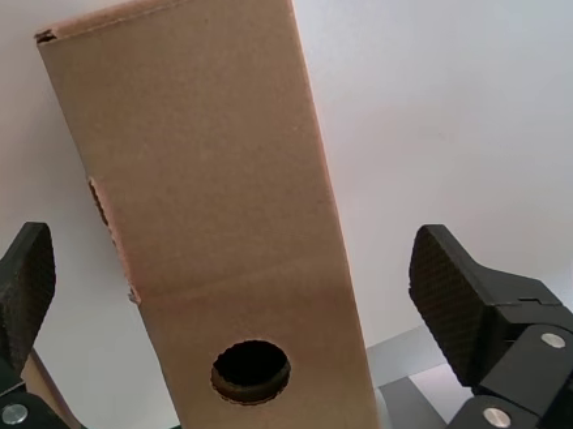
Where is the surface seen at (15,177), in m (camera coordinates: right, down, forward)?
(-0.180, -0.024, 0.354)

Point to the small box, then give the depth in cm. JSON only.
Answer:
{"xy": [206, 166], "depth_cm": 12.3}

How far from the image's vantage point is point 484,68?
418mm

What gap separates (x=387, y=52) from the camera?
0.393 meters

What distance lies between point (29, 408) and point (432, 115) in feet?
1.251

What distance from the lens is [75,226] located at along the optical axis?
1.248 ft

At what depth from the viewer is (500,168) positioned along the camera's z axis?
458 millimetres

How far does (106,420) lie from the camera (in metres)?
0.462

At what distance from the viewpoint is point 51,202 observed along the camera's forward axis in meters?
0.368

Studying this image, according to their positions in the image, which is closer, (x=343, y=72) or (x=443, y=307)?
(x=443, y=307)

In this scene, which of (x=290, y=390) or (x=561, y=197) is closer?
(x=290, y=390)

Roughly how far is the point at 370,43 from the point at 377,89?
0.032 m

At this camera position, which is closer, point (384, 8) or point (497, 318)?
point (497, 318)

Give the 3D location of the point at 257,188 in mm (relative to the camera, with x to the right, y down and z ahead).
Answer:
(-7, -6, 128)

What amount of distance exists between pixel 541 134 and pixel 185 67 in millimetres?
401

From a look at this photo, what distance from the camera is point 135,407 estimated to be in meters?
0.464

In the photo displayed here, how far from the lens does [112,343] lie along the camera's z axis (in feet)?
1.413
